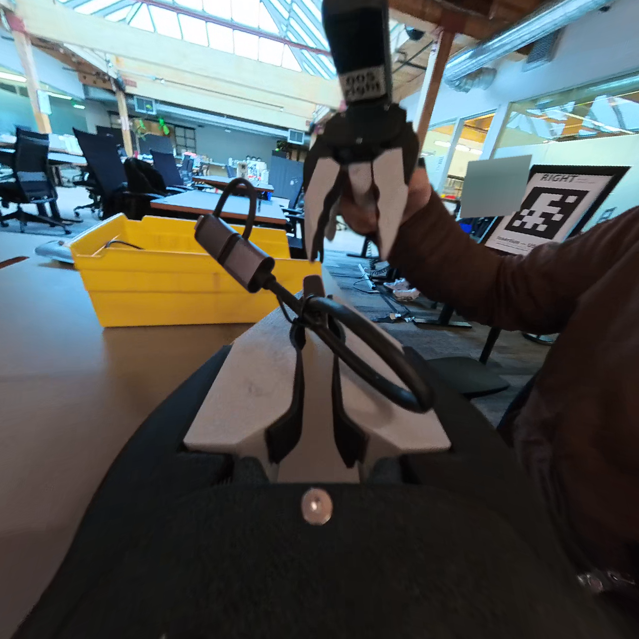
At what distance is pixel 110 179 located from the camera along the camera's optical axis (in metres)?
1.755

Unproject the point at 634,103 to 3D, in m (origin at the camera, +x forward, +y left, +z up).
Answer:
(2.883, -3.391, 2.328)

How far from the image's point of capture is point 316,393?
0.936 feet

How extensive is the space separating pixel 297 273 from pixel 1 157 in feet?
14.141

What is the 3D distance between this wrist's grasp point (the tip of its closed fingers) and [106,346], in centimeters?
28.5

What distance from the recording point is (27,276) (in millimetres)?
420

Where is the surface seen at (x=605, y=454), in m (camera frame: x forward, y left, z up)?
(0.259, -0.277, -0.130)

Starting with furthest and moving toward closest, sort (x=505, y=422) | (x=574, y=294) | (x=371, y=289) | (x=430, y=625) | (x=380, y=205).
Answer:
(x=371, y=289)
(x=505, y=422)
(x=574, y=294)
(x=380, y=205)
(x=430, y=625)

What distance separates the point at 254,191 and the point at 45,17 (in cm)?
804.2

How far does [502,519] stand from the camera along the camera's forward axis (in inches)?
2.03

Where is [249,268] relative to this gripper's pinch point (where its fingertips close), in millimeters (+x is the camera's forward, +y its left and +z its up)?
(-46, 27, 5)

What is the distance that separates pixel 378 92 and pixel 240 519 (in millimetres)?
312

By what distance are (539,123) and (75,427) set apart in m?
5.592

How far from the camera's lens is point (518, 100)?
3.753 meters

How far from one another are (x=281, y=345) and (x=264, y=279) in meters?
0.029

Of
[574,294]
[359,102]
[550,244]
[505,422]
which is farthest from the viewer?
[505,422]

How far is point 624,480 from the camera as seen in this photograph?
24.4 cm

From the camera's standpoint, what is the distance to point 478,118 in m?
4.551

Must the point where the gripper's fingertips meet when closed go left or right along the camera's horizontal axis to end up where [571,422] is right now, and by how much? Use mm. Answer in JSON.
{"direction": "right", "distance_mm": 275}

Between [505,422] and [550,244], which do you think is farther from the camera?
[505,422]

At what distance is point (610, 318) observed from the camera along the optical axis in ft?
0.944

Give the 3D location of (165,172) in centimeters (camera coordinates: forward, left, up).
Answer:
(285.1, 164.0, 156.2)

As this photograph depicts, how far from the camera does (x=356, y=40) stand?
19.5 cm

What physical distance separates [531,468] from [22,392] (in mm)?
527

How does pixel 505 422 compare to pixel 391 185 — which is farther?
pixel 505 422

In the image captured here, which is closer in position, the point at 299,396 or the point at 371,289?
the point at 299,396

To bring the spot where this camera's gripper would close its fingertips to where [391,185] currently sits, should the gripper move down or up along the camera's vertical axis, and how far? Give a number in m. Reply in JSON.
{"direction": "up", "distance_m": 0.093}
